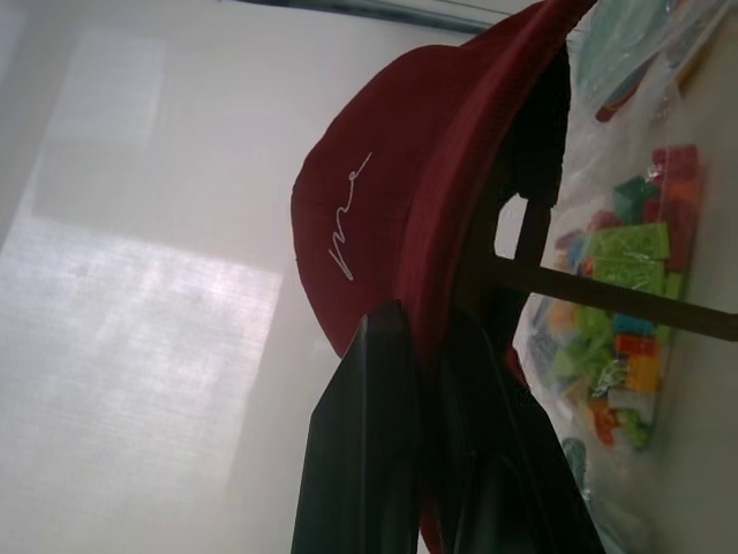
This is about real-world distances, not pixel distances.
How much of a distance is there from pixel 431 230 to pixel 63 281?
0.74m

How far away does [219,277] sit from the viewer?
705 millimetres

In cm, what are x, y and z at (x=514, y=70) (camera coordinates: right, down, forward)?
(2.6, -3.7, 7.9)

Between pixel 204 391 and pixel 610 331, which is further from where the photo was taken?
pixel 204 391

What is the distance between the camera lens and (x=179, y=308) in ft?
2.24

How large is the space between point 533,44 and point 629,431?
447 millimetres

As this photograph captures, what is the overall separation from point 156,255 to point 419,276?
0.70 meters

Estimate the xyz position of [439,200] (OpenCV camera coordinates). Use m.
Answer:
(0.013, -0.014, 0.082)

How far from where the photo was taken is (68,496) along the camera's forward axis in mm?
616

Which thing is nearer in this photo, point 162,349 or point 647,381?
point 647,381

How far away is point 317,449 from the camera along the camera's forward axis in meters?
0.06

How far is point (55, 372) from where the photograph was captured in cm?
64.0

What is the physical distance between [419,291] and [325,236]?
86 mm

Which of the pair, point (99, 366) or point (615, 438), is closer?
point (615, 438)

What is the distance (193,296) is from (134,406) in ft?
0.58

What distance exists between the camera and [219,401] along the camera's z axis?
0.67 meters

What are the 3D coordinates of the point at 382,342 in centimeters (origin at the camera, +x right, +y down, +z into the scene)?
(0.2, 1.0, 7.4)

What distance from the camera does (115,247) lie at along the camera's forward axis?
26.97 inches

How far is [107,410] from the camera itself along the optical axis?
64.0cm

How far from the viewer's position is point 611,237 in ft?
1.50

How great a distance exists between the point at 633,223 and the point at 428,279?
1.476ft

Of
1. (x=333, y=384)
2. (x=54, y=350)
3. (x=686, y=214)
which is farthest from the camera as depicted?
(x=54, y=350)

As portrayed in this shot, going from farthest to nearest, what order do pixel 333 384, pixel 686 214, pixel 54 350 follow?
pixel 54 350 → pixel 686 214 → pixel 333 384
